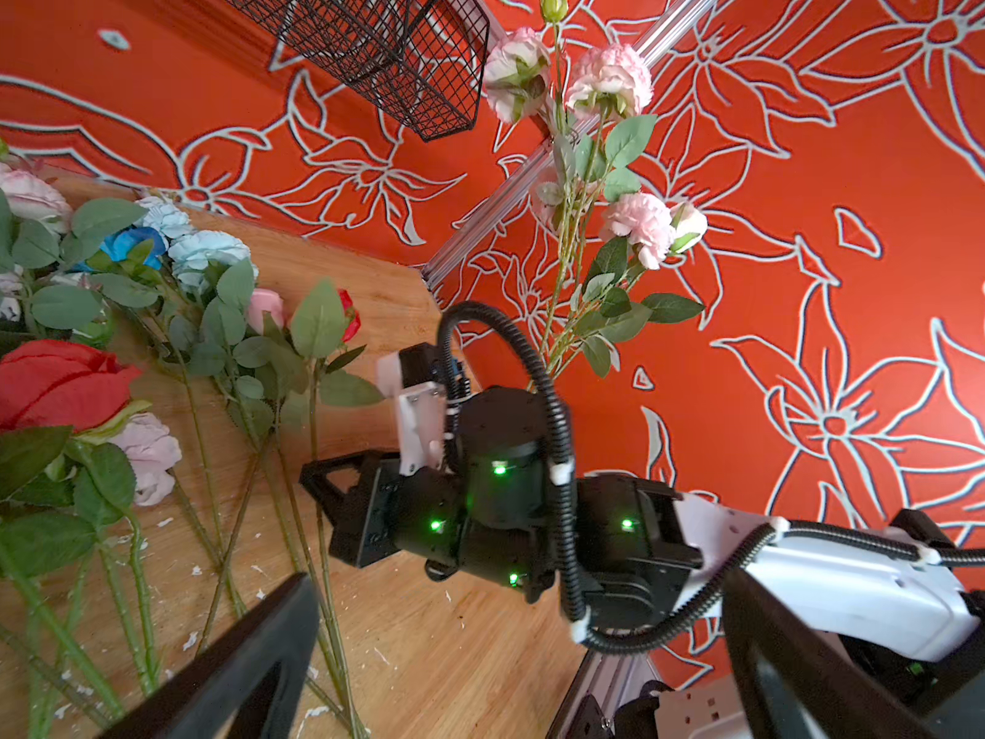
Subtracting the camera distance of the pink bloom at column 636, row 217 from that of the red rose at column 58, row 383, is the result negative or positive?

Negative

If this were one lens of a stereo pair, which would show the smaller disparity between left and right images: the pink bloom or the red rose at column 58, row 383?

The pink bloom

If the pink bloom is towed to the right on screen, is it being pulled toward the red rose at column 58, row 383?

No

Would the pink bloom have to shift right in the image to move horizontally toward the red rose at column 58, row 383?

No

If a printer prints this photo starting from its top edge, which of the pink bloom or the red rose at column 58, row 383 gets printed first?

The pink bloom

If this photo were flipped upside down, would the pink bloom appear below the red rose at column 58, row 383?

Yes

